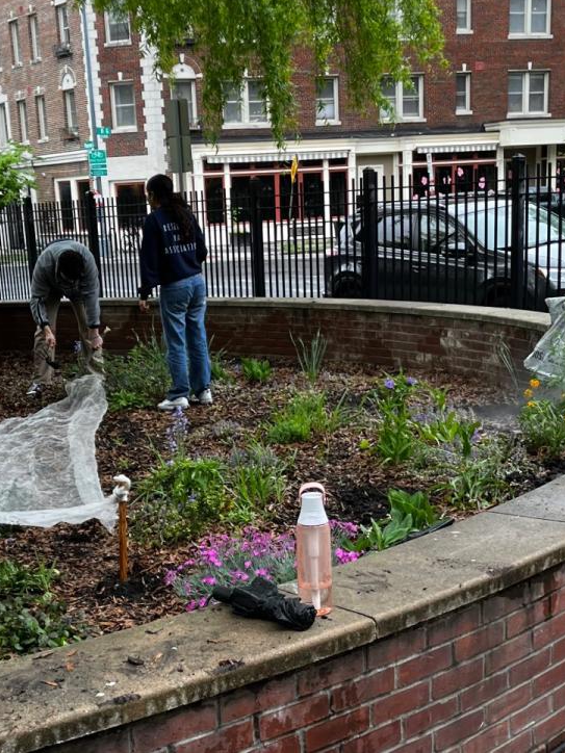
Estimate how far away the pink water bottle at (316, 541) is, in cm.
258.8
